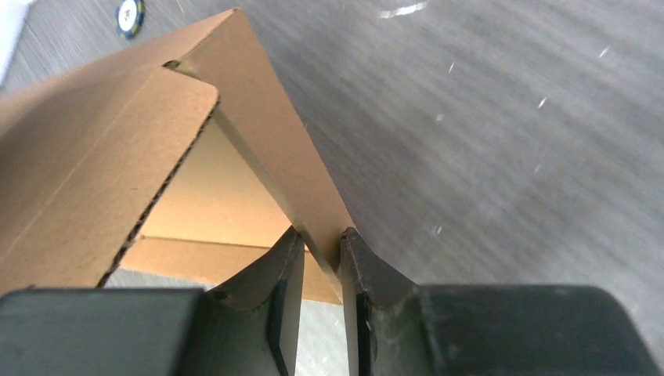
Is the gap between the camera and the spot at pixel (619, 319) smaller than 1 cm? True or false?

False

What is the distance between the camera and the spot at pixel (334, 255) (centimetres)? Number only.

14.4

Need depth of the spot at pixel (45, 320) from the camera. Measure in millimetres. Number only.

32

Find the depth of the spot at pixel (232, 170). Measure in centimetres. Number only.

16.5

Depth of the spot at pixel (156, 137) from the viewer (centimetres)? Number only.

8.3

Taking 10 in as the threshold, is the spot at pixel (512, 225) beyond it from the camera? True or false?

False

